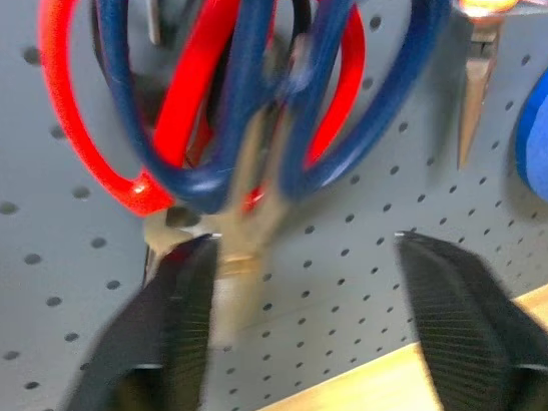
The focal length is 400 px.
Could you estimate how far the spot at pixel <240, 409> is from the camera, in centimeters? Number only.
26.9
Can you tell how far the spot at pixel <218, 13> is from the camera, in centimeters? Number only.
8.6
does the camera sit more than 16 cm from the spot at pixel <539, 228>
yes
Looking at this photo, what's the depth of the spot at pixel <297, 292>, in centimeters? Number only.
22.5
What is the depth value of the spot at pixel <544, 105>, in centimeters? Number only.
20.6
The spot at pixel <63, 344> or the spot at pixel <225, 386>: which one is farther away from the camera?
spot at pixel <225, 386>
